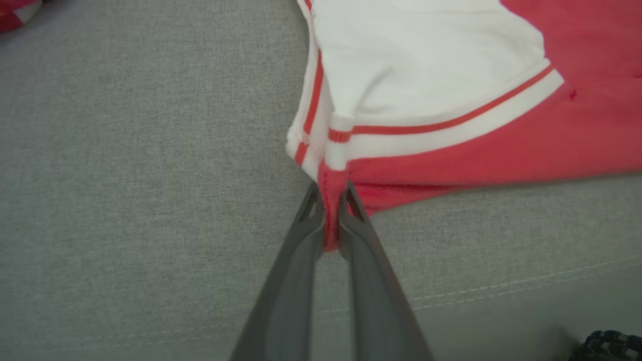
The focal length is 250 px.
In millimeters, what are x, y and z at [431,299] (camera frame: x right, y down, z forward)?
(60, 69, 132)

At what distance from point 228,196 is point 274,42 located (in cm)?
9.8

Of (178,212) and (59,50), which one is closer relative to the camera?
(178,212)

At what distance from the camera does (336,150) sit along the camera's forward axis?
10.8 centimetres

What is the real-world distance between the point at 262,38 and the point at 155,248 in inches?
5.40

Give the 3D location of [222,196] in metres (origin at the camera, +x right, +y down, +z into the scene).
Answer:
(-0.053, 0.013, 0.132)

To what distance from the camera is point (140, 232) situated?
12.8 cm

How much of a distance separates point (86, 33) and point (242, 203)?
163mm

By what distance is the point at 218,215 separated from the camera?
13.1cm

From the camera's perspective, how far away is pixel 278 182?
13.3 centimetres

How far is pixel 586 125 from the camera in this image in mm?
143

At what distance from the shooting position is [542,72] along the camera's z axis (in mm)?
145

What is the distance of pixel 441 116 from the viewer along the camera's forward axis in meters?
0.14

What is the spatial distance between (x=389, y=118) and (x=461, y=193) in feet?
0.19

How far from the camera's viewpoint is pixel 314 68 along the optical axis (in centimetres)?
12.5

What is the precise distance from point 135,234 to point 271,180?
0.255 ft

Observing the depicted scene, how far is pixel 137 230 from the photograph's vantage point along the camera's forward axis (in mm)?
128

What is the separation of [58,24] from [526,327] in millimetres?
363

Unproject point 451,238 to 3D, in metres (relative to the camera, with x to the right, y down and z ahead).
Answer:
(0.072, 0.036, 0.134)
